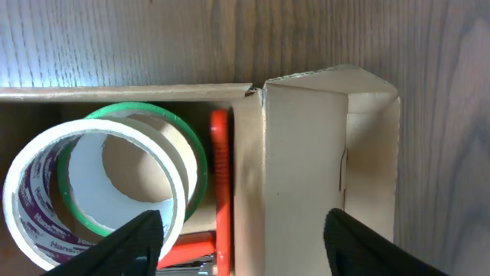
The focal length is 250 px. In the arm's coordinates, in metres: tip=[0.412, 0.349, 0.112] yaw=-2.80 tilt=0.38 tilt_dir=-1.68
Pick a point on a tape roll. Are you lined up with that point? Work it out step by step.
Tape roll: at (47, 241)
Going straight down, the gripper lands at: (221, 172)
Error right in the image ~ -0.098 m
Error up in the image ~ -0.026 m
Image right, in the arm's axes = (cos(yaw), sin(yaw)) = (cos(-2.80), sin(-2.80)) = (-0.942, -0.335)
Image up, in the arm's axes = (-sin(yaw), cos(yaw)) = (0.335, -0.942)
Move = error right * image right + error up * image up = -0.098 * (-0.942, -0.335) + (-0.026) * (0.335, -0.942) = (0.084, 0.057) m
New position = tip + move = (0.412, 0.349) + (0.084, 0.057) = (0.496, 0.406) m
Length of the move = sqrt(0.084**2 + 0.057**2) = 0.102 m
Lined up (within 0.02 m)? 0.102 >= 0.02, so no
